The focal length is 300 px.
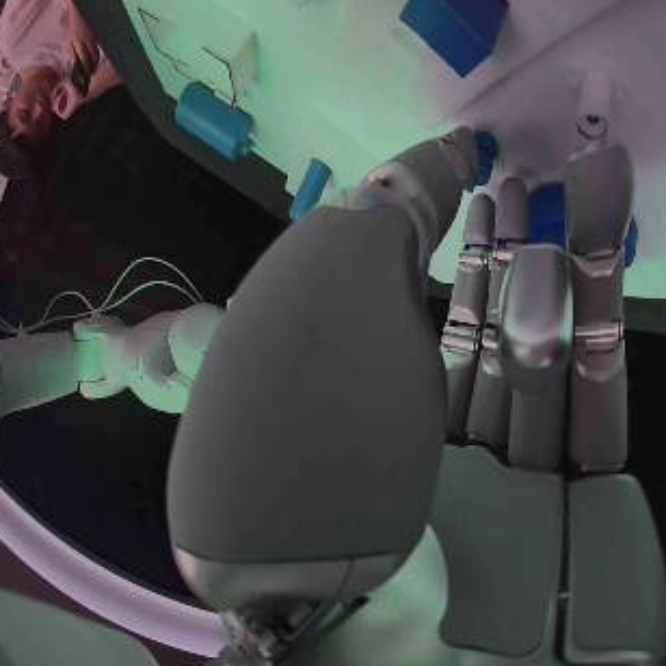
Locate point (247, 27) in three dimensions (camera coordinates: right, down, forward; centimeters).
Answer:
(-5.0, -11.5, 11.3)

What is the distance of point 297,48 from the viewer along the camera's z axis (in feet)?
0.371

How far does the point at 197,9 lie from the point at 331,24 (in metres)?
0.079

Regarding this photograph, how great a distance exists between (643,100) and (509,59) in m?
0.045

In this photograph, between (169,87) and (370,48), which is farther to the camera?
(169,87)

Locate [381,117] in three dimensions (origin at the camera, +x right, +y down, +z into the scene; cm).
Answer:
(2.0, -8.2, 12.5)

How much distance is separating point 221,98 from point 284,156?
7.4 centimetres

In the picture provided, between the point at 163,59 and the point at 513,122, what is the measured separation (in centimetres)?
25.6

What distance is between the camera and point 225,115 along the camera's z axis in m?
0.192

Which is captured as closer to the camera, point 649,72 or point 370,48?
point 649,72

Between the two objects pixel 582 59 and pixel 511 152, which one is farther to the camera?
pixel 511 152

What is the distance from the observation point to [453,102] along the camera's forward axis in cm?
8.9

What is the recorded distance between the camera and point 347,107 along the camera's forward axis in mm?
133

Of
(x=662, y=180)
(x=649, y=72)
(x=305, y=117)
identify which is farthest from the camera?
(x=305, y=117)

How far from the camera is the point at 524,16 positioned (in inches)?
1.78

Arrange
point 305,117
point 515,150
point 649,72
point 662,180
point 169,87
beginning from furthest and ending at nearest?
point 169,87
point 305,117
point 515,150
point 662,180
point 649,72

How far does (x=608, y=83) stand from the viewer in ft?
0.155

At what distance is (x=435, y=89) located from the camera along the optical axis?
0.290 ft

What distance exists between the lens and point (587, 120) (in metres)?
0.051

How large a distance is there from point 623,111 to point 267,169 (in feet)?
1.057

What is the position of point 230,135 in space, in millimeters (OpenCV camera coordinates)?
(-82, -112, 198)

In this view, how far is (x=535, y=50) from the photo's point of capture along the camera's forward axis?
52mm
